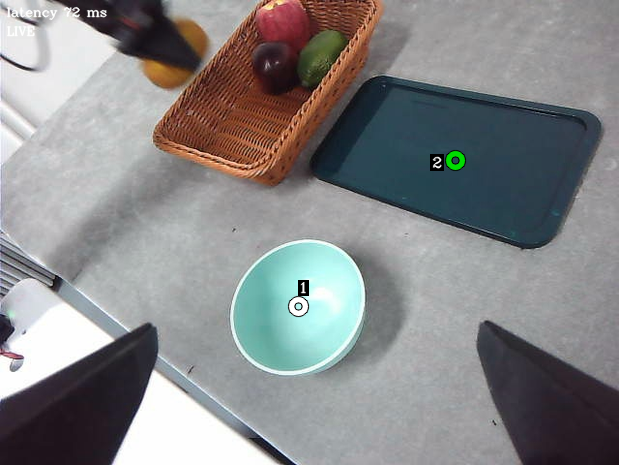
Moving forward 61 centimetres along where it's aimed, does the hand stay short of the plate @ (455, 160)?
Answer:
Nope.
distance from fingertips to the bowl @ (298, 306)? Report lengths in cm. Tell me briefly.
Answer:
Distance from the claw tips to the bowl @ (298, 306) is estimated at 30.1 centimetres.
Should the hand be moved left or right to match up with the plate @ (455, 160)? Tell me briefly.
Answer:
Relative to my fingers, the plate @ (455, 160) is on my right.
